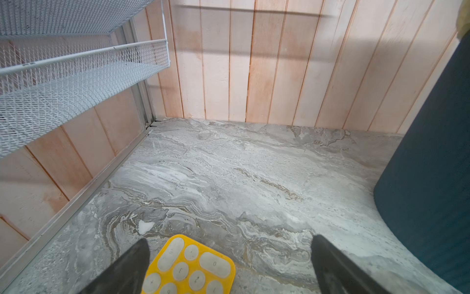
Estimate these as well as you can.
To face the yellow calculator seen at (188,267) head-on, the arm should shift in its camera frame down.
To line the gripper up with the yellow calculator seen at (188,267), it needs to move 4.3 cm to the left.
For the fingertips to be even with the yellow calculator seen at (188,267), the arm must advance 4.3 cm.
